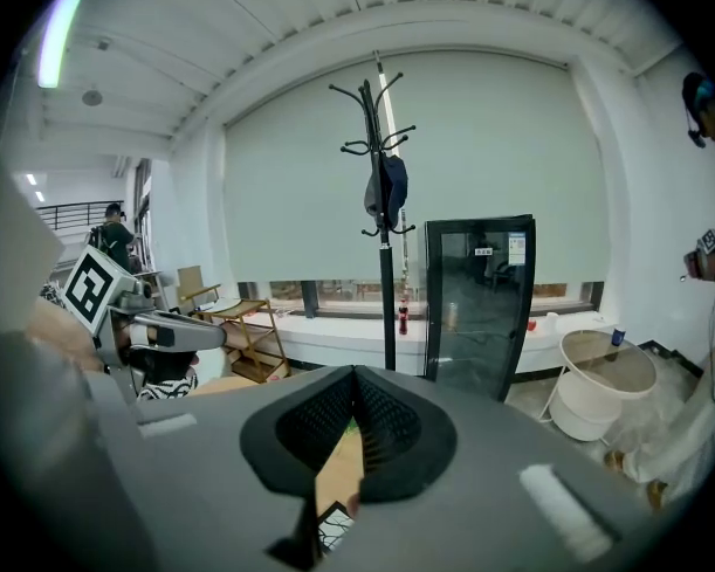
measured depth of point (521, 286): 0.46 m
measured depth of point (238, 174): 1.29 m
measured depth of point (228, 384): 0.63 m
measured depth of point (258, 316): 1.61 m
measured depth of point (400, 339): 1.05 m
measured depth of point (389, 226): 0.62 m
